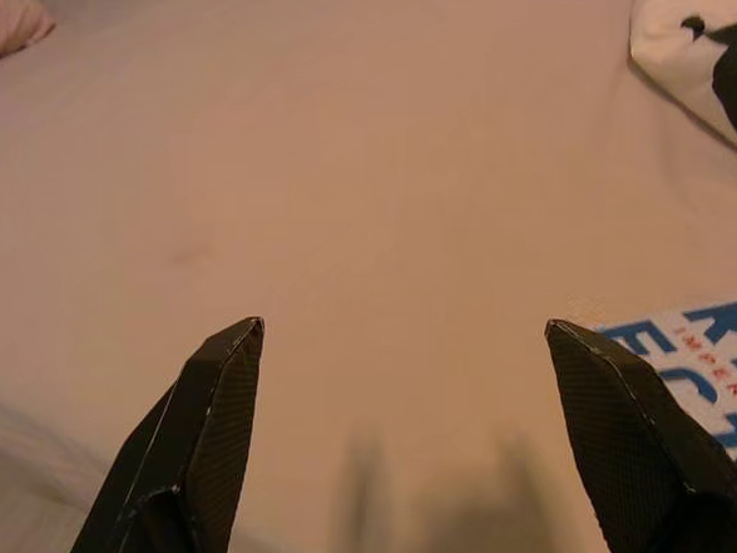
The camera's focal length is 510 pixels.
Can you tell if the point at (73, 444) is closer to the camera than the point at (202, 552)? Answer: No.
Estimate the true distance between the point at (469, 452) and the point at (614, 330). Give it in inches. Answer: 3.9
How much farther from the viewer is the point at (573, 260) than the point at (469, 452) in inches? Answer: 2.6
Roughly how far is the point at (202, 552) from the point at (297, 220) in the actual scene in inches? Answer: 10.5
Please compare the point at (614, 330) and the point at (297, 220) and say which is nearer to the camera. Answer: point at (614, 330)
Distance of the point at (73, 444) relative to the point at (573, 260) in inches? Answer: 11.0
